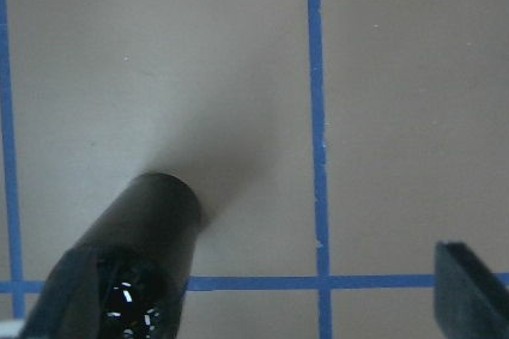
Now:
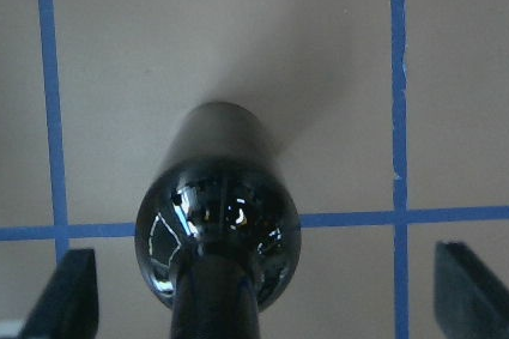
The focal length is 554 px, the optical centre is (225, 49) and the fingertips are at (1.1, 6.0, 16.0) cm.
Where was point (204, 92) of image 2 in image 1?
[142, 164]
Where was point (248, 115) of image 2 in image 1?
[181, 185]
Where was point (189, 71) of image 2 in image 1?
[129, 144]
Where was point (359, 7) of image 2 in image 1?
[282, 89]
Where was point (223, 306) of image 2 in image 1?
out of view
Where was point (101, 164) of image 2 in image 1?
[52, 227]
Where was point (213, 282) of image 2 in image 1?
out of view
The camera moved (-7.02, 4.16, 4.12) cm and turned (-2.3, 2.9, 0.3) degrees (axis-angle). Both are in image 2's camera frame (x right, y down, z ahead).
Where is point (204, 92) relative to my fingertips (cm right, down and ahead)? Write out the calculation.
Match in image 1: (142, 164)
Lens distortion: small
Corrected for the turn = (142, 164) rotated by (2.3, -2.9, -0.3) degrees = (114, 142)
Shift in x = 114 - 204 = -90 px
Pixels from centre = 114 - 225 = -111 px
Depth = (focal length * move right - pixels from centre * move ahead) / shift = (554 * (-7.02) - (-111) * 4.12) / (-90) = (-3889.08 - (-457.32)) / (-90) = -3431.76 / (-90) = 38.1 cm
Right of the camera = (x - centre x) * depth / focal length = (204 - 225) * 38.1 / 554 = -1.4 cm
Down from the camera = (y - centre y) * depth / focal length = (92 - 49) * 38.1 / 554 = 3.0 cm
From the fingertips = (right, down, depth) - fingertips = (-1.4, 3.0, 38.1) - (1.1, 6.0, 16.0) = (-2.5, -3.0, 22.1) cm
Between the fingers? no
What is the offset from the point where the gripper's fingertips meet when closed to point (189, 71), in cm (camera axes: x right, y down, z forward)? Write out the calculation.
Match in image 1: (129, 144)
Lens distortion: small
Corrected for the turn = (129, 144) rotated by (2.3, -2.9, -0.3) degrees = (101, 123)
Shift in x = 101 - 189 = -88 px
Pixels from centre = 101 - 225 = -124 px
Depth = (focal length * move right - pixels from centre * move ahead) / shift = (554 * (-7.02) - (-124) * 4.12) / (-88) = (-3889.08 - (-510.88)) / (-88) = -3378.2 / (-88) = 38.4 cm
Right of the camera = (x - centre x) * depth / focal length = (189 - 225) * 38.4 / 554 = -2.5 cm
Down from the camera = (y - centre y) * depth / focal length = (71 - 49) * 38.4 / 554 = 1.5 cm
From the fingertips = (right, down, depth) - fingertips = (-2.5, 1.5, 38.4) - (1.1, 6.0, 16.0) = (-3.6, -4.5, 22.4) cm
Between the fingers? no
